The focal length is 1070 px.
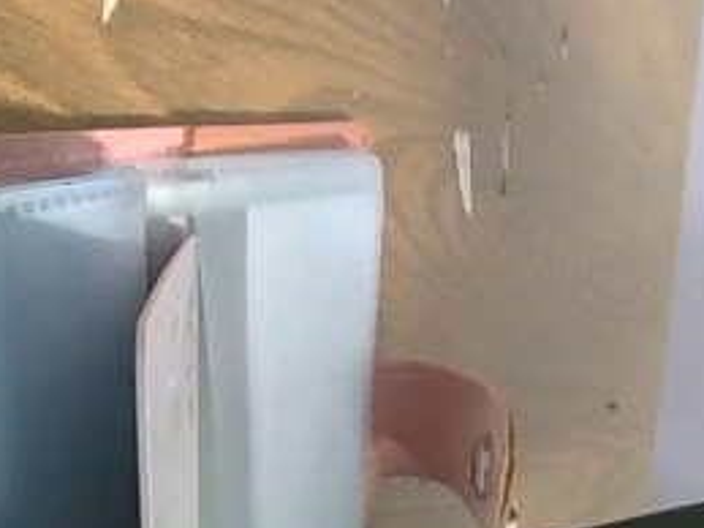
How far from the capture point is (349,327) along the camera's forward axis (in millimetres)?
165

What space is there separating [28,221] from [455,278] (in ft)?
0.518

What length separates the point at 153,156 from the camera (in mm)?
124

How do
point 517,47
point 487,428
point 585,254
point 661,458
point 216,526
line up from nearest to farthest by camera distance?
point 216,526, point 487,428, point 517,47, point 585,254, point 661,458

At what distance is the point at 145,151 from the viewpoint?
0.124m

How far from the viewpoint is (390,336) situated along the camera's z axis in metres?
0.207

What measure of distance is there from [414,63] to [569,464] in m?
0.224

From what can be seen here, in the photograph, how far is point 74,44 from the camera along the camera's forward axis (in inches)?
4.37

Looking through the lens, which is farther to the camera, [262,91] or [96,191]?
[262,91]

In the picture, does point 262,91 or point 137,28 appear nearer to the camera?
point 137,28

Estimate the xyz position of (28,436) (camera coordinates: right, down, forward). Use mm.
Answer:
(-29, 16, 94)

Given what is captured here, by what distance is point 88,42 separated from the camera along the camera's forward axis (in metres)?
0.113

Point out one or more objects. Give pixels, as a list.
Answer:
- white credit card (169, 442)

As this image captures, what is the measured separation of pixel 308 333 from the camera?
0.153 m

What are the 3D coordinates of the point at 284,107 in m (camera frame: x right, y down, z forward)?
(-0.010, -0.022, 0.159)

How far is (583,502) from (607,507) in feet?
0.215

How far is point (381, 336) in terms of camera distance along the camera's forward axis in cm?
20.4

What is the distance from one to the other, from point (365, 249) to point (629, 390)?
36.4 cm
